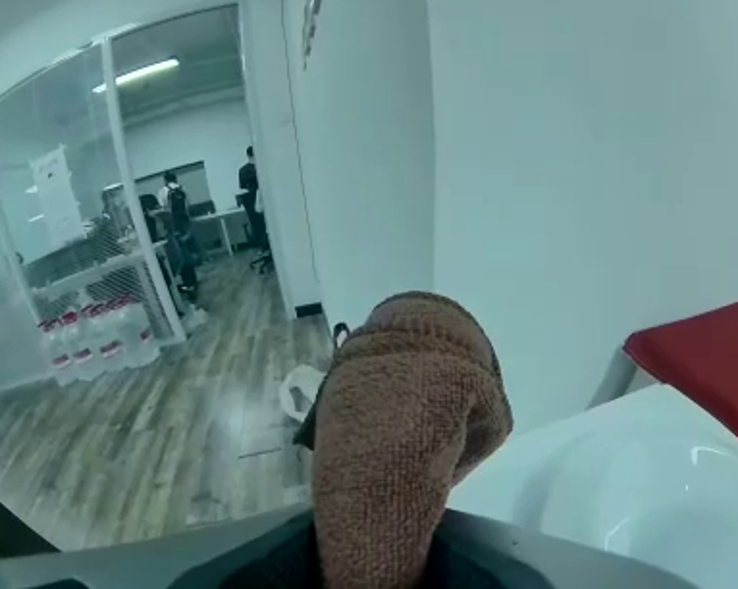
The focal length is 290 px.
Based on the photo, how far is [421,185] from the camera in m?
0.26

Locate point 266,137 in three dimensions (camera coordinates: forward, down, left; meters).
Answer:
(1.751, -1.013, 0.628)

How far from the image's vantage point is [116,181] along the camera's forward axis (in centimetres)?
167.7

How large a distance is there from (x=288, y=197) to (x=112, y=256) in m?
1.42

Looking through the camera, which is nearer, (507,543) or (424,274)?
(507,543)

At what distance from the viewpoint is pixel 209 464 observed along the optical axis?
3.267 ft

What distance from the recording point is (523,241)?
280 millimetres

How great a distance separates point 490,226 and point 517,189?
0.04 m

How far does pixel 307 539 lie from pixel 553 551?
71 mm

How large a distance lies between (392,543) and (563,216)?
13.38 inches

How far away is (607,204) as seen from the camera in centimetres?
29.4

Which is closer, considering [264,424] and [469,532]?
[469,532]

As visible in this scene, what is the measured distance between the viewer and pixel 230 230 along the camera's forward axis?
15.162ft

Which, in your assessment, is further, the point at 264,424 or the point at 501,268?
the point at 264,424

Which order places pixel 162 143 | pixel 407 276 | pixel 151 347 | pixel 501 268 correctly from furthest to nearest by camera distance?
pixel 162 143 > pixel 151 347 > pixel 407 276 > pixel 501 268

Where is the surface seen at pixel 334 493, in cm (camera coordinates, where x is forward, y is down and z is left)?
(6.2, 5.0, 0.9)

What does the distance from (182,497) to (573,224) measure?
1.40 m

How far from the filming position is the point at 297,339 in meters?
1.95

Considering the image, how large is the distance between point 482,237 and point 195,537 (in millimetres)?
290

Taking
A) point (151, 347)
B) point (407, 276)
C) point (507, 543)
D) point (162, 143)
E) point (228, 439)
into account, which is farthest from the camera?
point (162, 143)

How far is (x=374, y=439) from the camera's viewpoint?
0.217 ft

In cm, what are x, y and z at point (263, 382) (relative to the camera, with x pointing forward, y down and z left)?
(152.8, 48.0, 60.4)

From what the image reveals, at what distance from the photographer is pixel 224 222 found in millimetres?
4568
